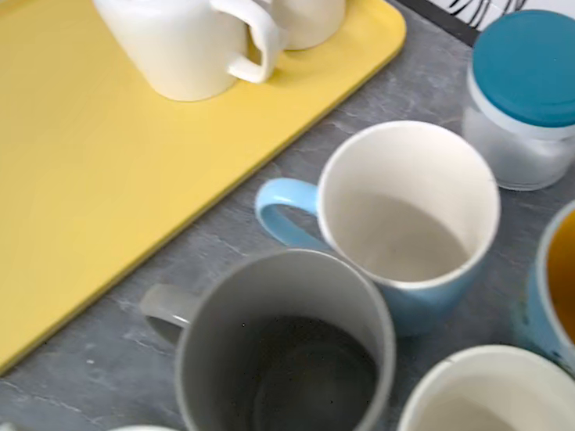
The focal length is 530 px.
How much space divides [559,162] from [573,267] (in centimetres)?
9.9

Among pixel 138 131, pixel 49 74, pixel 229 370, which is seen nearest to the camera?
pixel 229 370

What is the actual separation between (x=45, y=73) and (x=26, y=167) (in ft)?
0.27

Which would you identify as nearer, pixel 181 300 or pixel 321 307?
pixel 181 300

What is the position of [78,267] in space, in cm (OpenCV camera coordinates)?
(-12.4, 2.9, 36.2)

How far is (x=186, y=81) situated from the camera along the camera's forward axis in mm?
392

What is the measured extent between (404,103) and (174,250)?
188 millimetres

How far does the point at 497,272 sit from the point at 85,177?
0.28 metres

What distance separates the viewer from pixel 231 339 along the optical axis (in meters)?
0.25

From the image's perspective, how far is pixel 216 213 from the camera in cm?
36.7

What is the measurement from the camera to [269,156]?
371mm

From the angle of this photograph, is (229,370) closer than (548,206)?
Yes

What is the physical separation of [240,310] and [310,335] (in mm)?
70

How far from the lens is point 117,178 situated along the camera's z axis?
0.39m

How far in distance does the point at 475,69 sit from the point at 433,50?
0.394 feet

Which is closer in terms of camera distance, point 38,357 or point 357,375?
point 357,375

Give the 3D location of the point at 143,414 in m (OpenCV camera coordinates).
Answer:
(-0.074, 0.101, 0.317)

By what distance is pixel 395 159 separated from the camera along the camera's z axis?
0.26 metres

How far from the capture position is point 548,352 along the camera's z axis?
0.645 feet

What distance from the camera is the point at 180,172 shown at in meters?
0.38

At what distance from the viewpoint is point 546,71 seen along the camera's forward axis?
281 millimetres

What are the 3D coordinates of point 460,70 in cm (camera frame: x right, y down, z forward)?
(13.8, -10.8, 39.3)

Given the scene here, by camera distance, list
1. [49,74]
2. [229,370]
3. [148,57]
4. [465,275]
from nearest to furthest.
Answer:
[465,275], [229,370], [148,57], [49,74]
